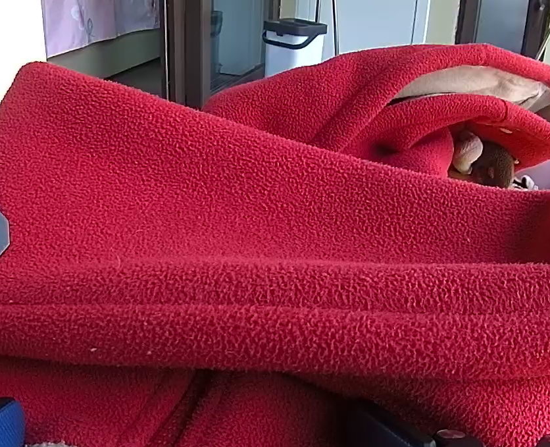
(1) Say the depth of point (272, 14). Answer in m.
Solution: around 2.28 m
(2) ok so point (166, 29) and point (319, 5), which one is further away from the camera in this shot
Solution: point (319, 5)
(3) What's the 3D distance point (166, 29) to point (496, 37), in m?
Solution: around 1.52 m
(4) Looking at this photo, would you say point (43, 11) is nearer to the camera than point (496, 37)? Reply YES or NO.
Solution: YES
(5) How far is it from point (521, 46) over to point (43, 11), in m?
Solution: around 2.03 m
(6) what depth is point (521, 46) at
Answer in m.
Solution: around 2.02 m
